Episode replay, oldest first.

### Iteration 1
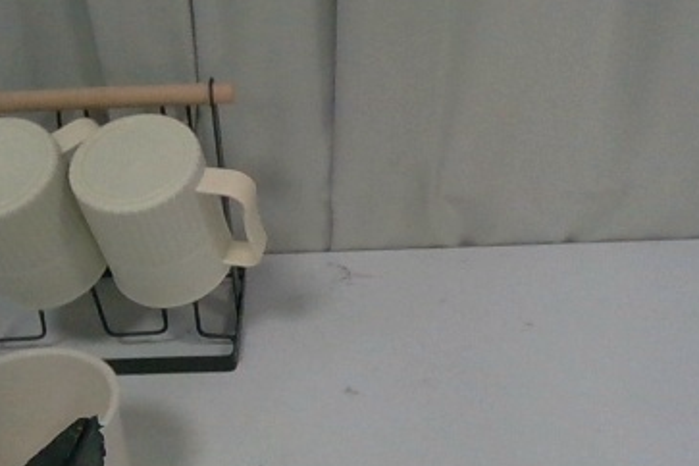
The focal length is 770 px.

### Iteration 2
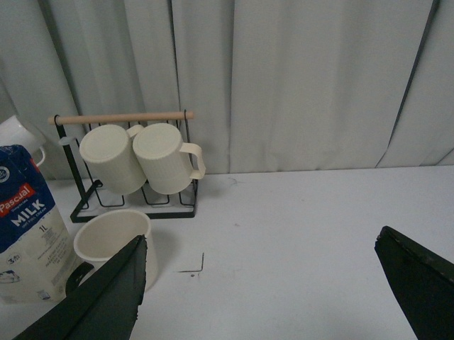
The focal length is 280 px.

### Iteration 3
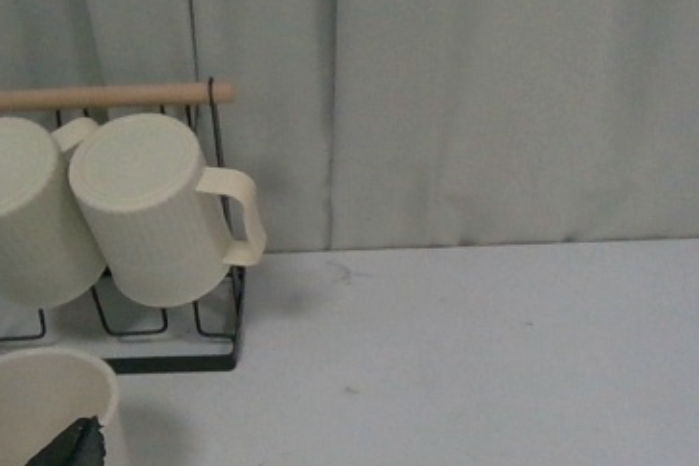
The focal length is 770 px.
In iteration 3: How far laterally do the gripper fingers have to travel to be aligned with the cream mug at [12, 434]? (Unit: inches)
Roughly 6.7 inches left for the cream mug at [12, 434].
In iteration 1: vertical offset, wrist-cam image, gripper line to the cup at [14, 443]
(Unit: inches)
Should be 8.5 inches down.
